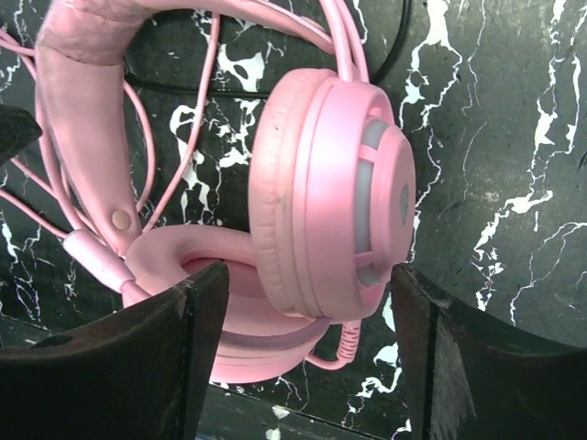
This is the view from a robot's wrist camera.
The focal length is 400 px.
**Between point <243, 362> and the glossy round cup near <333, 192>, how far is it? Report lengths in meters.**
0.086

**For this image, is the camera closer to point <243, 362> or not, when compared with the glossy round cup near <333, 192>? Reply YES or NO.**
NO

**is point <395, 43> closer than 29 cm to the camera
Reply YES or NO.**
YES

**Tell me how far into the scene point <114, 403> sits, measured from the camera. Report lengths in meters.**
0.072

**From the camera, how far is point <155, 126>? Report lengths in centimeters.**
25.3

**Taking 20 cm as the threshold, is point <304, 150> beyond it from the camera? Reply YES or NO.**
NO

